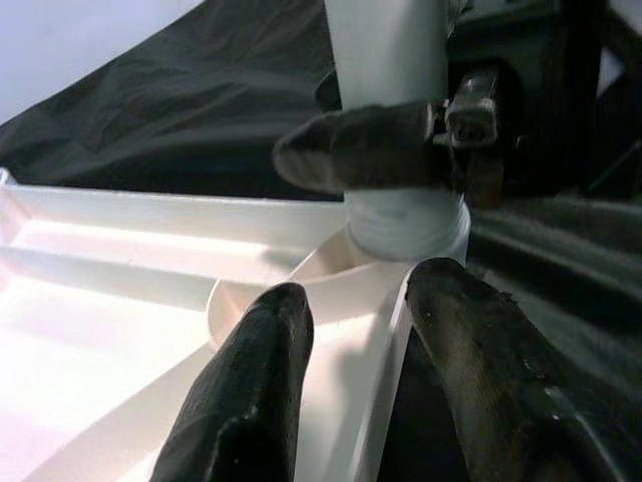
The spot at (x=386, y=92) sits 118 millimetres from the camera.
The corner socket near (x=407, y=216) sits 148 millimetres from the camera.
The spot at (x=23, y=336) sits 222 millimetres from the camera.
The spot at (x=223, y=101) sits 368 millimetres from the camera.
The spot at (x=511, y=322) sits 68 millimetres from the camera.
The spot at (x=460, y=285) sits 82 millimetres from the camera.
